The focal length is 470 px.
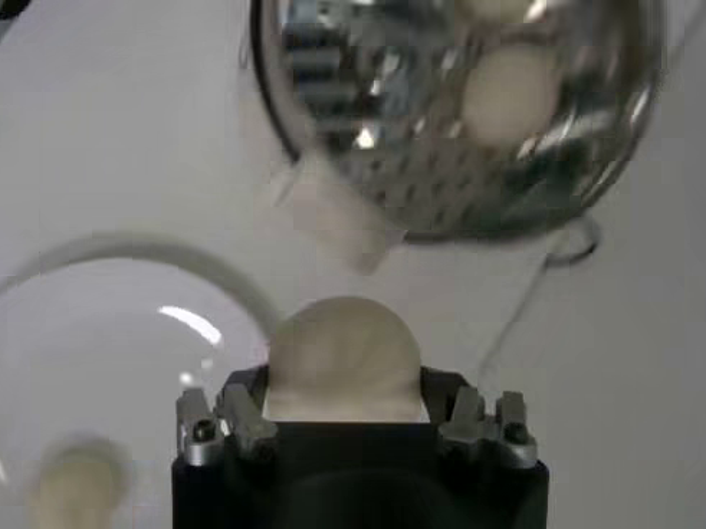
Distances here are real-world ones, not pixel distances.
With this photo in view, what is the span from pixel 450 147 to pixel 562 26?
0.469ft

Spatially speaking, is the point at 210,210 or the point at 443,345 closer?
the point at 210,210

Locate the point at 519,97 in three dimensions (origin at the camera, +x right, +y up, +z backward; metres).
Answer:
(0.122, 0.123, -0.354)

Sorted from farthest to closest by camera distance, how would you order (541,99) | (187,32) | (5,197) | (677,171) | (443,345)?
(677,171), (443,345), (187,32), (5,197), (541,99)

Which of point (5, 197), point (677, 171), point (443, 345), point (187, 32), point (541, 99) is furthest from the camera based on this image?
point (677, 171)

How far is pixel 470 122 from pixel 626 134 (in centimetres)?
11.0

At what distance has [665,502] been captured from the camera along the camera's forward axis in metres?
0.67

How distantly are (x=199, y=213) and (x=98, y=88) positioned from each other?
14.7cm

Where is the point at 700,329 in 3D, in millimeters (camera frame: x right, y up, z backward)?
(479, -91, -679)

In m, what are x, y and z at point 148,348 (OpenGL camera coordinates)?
(-0.202, -0.083, -0.451)

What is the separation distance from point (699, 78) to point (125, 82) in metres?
0.68

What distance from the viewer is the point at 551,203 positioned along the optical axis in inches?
13.98

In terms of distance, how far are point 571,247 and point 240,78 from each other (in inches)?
17.37

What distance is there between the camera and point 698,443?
2.215 feet

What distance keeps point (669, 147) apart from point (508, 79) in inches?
15.45

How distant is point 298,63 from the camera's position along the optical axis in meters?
0.34

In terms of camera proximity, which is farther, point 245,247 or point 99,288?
point 245,247

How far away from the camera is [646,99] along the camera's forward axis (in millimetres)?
358

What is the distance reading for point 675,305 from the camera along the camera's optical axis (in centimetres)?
67.2

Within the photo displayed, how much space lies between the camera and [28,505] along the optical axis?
1.386 feet

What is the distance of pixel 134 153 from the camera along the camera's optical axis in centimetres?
43.8

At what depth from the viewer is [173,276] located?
17.22 inches

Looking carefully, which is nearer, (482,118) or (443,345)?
(482,118)
